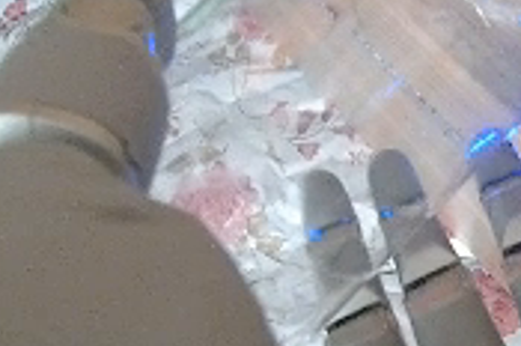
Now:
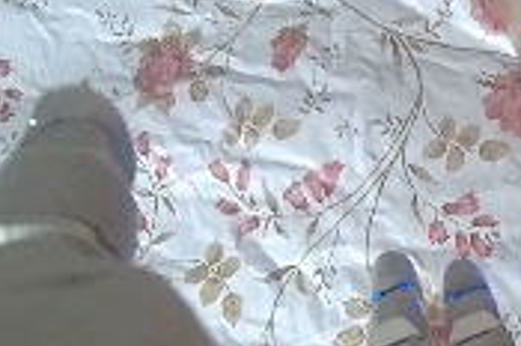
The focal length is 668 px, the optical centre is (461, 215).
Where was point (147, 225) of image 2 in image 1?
out of view
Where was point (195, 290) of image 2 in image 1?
out of view
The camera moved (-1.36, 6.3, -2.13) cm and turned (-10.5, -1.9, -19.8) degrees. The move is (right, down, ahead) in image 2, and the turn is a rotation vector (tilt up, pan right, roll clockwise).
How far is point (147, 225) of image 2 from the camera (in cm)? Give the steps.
Same point in image 1: out of view, so can't triangulate
Depth ≈ 57.9 cm
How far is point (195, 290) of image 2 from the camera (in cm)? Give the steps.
Same point in image 1: out of view, so can't triangulate
Depth ≈ 55.8 cm
